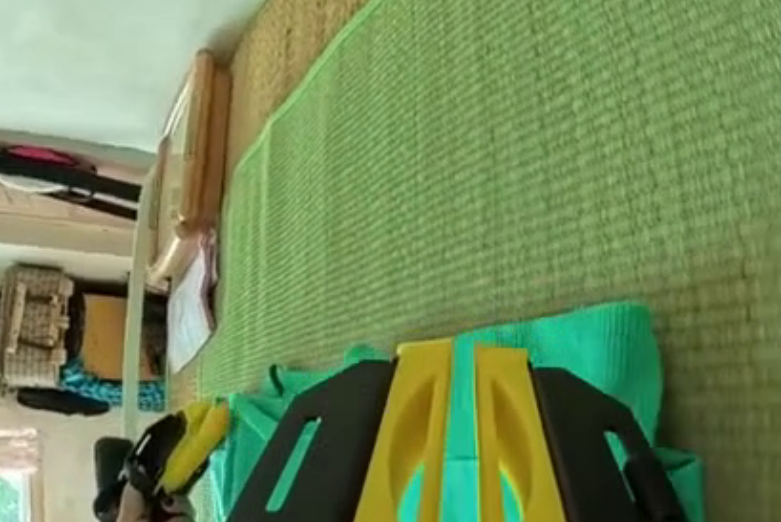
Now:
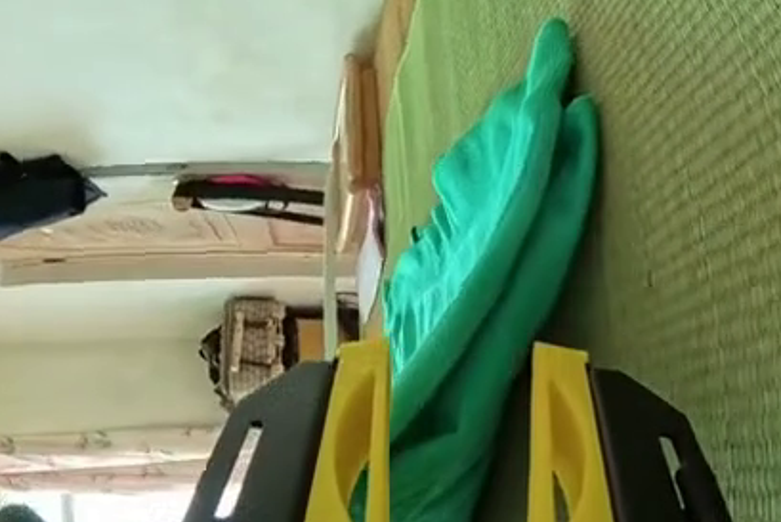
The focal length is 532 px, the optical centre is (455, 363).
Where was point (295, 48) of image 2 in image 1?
[140, 28]
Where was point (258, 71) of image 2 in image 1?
[90, 45]
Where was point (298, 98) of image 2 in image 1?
[128, 81]
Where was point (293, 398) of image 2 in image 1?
moved
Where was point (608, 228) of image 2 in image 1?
out of view
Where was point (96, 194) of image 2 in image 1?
out of view
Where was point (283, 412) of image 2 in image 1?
moved
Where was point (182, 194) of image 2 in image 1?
out of view
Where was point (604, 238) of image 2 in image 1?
out of view
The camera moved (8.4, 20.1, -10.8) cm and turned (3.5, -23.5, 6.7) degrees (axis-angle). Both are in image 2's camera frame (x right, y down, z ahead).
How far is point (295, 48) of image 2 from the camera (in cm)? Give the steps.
Same point in image 1: (140, 28)
Lens distortion: too large to triangulate
Depth ≈ 94.1 cm
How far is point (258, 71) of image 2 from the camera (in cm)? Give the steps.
Same point in image 1: (90, 45)
Lens distortion: too large to triangulate
Depth ≈ 98.8 cm
